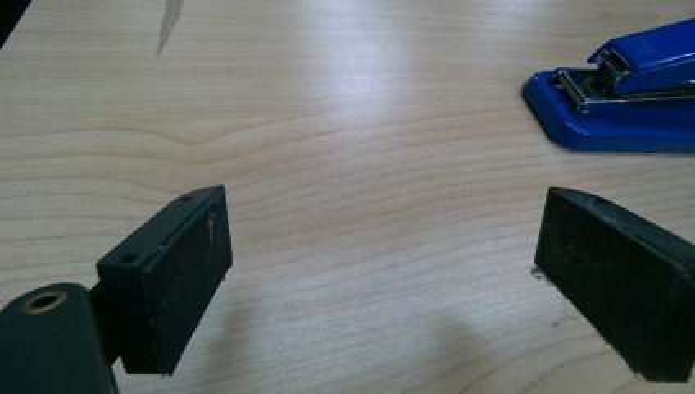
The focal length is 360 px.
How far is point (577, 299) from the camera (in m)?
0.076
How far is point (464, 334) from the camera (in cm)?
11.1
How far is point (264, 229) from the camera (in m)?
0.126
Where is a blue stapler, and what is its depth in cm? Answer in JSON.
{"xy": [617, 107], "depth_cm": 16.3}
